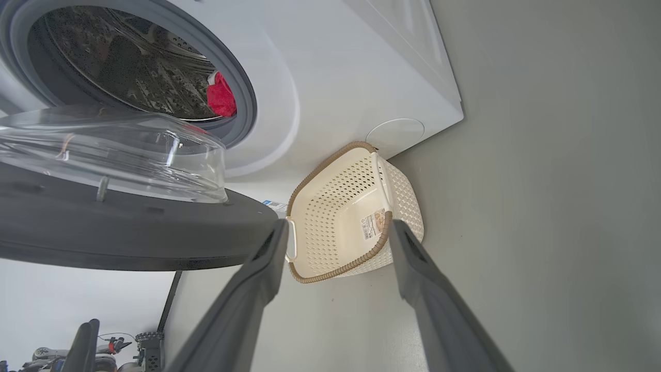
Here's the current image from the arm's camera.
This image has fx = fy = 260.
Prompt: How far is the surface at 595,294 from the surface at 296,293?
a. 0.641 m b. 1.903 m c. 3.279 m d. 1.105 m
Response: a

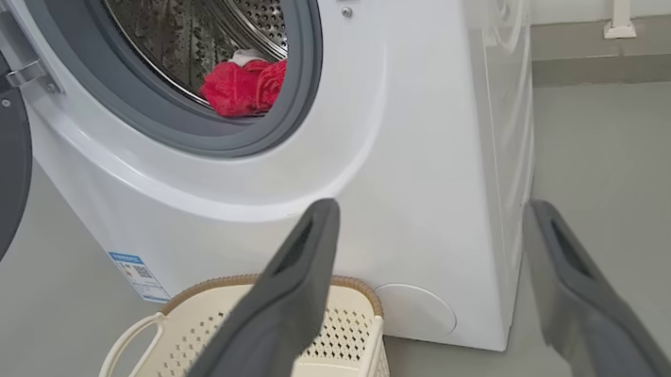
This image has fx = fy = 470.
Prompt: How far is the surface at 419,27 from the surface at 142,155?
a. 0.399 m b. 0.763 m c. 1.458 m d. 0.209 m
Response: a

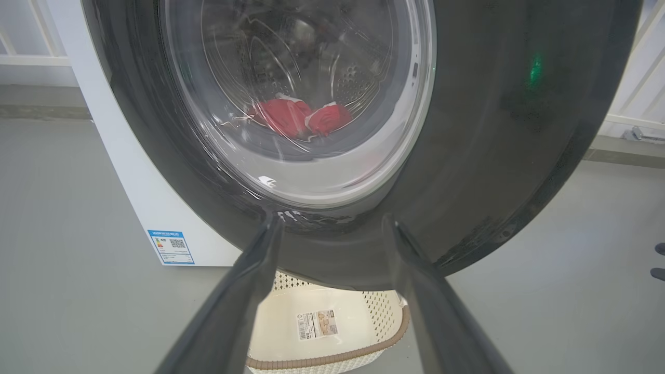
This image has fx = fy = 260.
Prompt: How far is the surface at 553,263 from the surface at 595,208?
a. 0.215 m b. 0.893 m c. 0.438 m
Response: c

